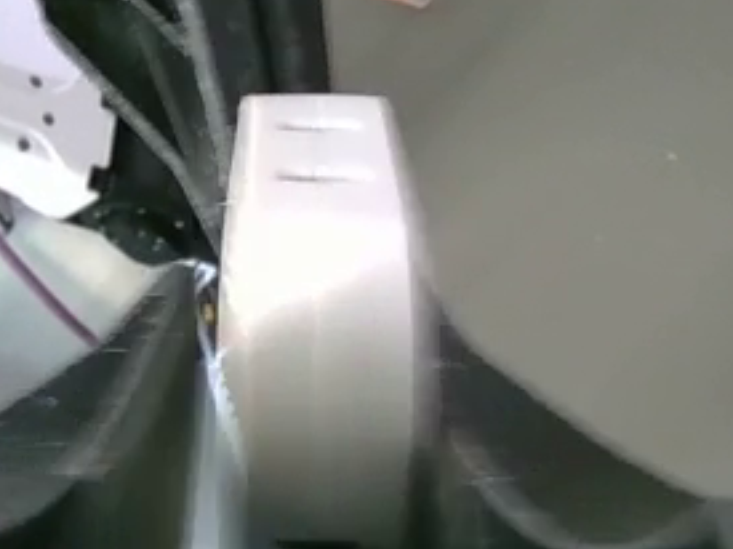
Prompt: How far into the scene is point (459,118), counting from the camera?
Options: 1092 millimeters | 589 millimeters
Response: 589 millimeters

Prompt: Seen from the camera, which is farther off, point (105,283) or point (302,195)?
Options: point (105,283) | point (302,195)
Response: point (105,283)

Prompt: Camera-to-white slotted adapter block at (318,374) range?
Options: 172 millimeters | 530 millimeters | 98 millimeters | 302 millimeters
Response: 98 millimeters

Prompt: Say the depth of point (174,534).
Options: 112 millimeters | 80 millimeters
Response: 112 millimeters

